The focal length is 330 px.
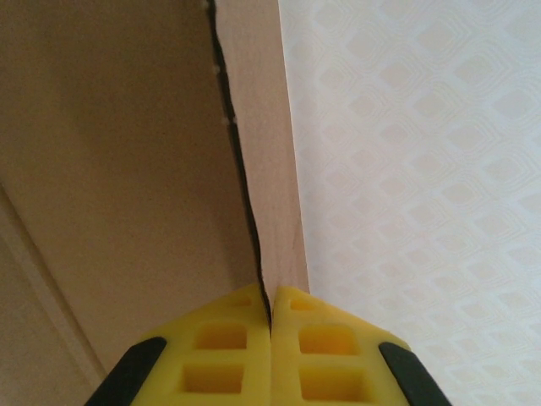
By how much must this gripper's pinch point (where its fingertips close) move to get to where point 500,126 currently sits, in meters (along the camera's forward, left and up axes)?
(0.218, -0.220, 0.101)

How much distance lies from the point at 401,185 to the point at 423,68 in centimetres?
13.1

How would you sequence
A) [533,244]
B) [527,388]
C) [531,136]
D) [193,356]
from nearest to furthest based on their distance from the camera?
[193,356] → [531,136] → [533,244] → [527,388]

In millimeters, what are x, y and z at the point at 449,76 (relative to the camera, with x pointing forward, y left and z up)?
(317, -174, 121)

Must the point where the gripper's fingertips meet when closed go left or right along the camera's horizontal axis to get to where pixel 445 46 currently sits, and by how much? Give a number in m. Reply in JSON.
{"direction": "right", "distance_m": 0.165}

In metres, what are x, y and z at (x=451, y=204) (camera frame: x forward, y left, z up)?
(0.370, -0.205, -0.003)

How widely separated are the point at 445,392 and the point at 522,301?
0.222 m

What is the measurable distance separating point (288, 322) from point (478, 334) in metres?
0.470

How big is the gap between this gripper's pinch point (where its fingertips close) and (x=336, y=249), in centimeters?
41.1

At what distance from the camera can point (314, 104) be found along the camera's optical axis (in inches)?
15.94

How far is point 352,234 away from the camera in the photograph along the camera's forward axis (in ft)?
1.515

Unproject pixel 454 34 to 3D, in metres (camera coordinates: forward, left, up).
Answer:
(0.301, -0.170, 0.154)

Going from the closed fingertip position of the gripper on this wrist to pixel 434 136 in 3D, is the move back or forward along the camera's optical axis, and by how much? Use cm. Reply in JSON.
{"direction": "forward", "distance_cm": 25.3}

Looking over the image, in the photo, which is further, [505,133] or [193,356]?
[505,133]

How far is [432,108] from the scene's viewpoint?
33.8 centimetres

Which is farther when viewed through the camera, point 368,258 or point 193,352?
point 368,258

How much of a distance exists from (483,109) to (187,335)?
0.352 metres

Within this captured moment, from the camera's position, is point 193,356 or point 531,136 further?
point 531,136

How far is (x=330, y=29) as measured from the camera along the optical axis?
1.168 ft

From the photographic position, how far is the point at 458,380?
0.480 metres

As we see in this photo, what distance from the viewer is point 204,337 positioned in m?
0.071

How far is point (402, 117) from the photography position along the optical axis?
357mm

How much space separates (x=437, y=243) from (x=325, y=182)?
15.7 cm

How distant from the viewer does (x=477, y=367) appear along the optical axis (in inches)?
17.80

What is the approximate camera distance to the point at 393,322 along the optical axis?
496 mm

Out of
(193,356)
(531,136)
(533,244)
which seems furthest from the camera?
(533,244)

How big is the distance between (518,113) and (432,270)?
207 millimetres
